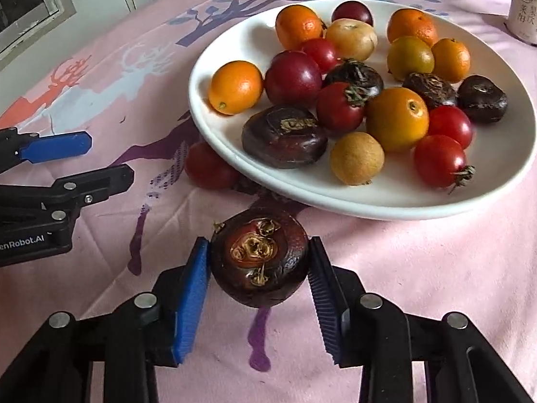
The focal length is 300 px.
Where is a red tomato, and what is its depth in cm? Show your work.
Location: (207, 167)
Opposite edges: (188, 151), (228, 190)
Span in the image = sqrt((228 - 188)^2 + (190 - 151)^2) = 56 px
Actual span ≈ 3.3 cm
Depth = focal length * actual span / span in the image = 300 * 3.3 / 56 = 17.7 cm
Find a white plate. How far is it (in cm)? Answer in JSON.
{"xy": [514, 169], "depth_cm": 11.4}
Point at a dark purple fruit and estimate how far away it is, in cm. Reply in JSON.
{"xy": [259, 260], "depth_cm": 10.7}
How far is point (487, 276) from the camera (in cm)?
11.4
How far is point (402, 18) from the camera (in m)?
0.211
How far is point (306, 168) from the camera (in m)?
0.164
